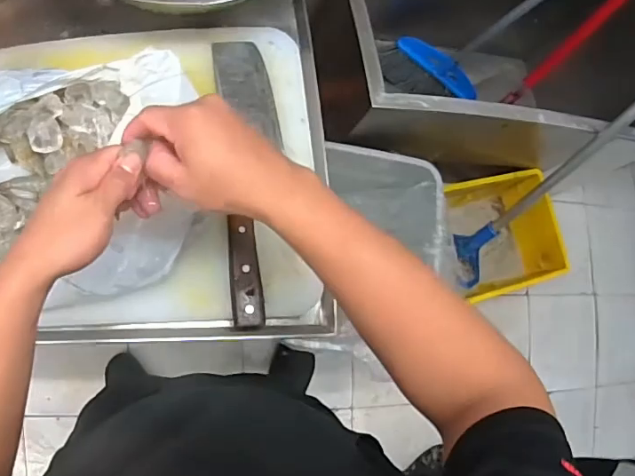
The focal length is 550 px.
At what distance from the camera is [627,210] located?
5.930ft

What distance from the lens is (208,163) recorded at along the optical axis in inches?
14.51

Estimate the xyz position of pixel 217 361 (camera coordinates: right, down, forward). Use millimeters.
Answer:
(-244, 304, 1305)

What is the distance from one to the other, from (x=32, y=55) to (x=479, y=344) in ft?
1.789

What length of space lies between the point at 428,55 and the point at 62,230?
102.4 cm

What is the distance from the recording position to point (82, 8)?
24.22 inches

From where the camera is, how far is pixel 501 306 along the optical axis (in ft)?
5.343

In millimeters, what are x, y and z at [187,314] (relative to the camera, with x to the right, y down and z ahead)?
(-133, 78, 546)

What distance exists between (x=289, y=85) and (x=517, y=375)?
413 mm

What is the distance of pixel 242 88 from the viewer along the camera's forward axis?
0.609 metres

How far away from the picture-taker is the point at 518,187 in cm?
140.6

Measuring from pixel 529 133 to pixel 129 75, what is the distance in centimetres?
92.1

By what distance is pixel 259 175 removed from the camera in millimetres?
377

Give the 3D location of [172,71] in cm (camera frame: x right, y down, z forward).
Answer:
(-14.5, -18.1, 55.2)

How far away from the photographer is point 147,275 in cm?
52.0

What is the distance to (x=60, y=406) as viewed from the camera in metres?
1.235
